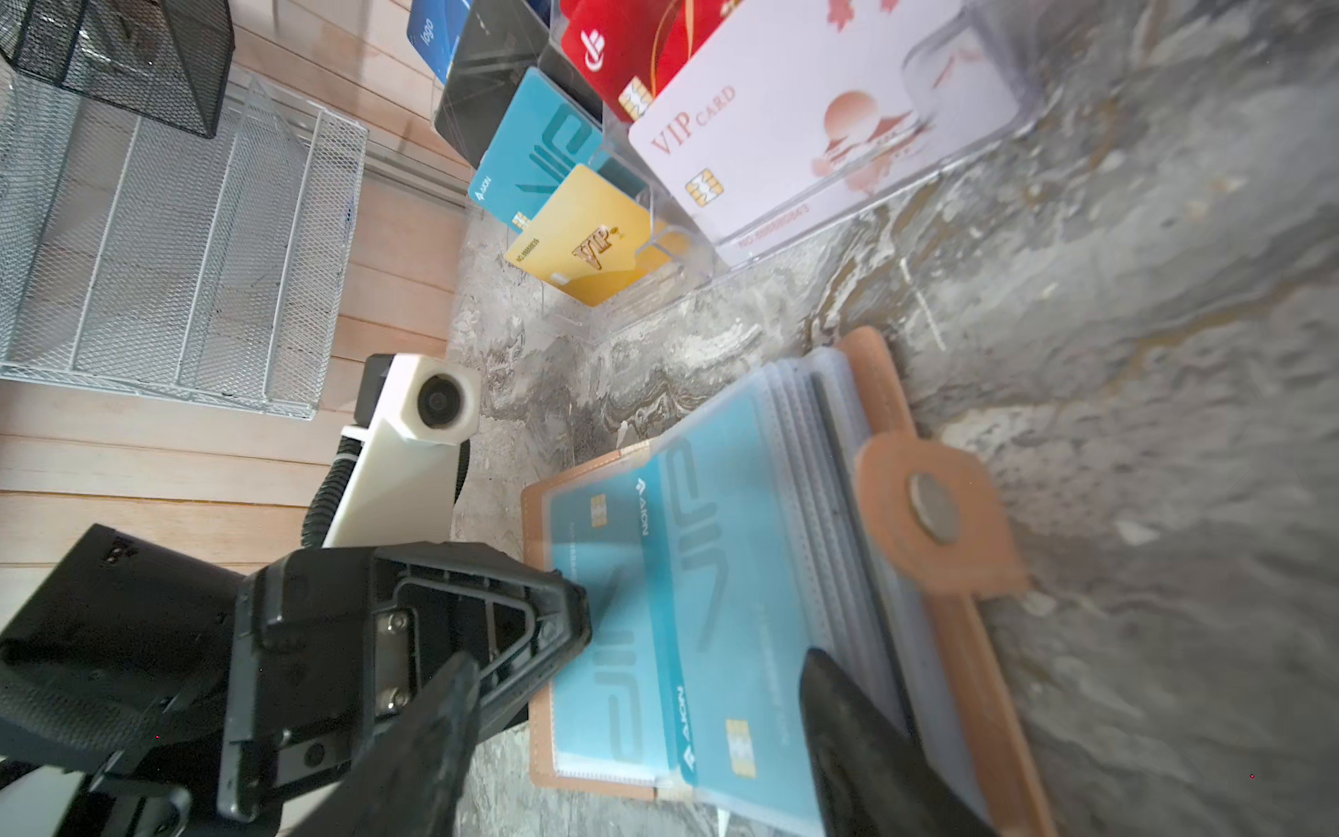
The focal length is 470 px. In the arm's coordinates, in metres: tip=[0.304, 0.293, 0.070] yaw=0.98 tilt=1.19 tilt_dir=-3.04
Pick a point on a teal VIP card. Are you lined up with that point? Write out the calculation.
Teal VIP card: pixel (546, 137)
Where the gripper would land, going straight down: (741, 662)
Offset right in the picture ≈ -0.047 m
Offset up in the picture ≈ 0.169 m
Picture right, in the arm's axes = (cos(yaw), sin(yaw)) = (cos(0.98), sin(0.98)) = (0.557, 0.830)
Picture up, in the arm's axes = (-sin(yaw), cos(yaw)) = (-0.830, 0.557)
Move = offset right × picture right + offset up × picture up = -0.047 × (0.557, 0.830) + 0.169 × (-0.830, 0.557) = (-0.166, 0.055) m
New position = tip + move = (0.304, 0.293) + (-0.166, 0.055) = (0.138, 0.348) m
Distance to move = √((-0.166)² + 0.055²) = 0.175 m
Lined up (within 0.02 m)? 0.175 ≥ 0.02, so no
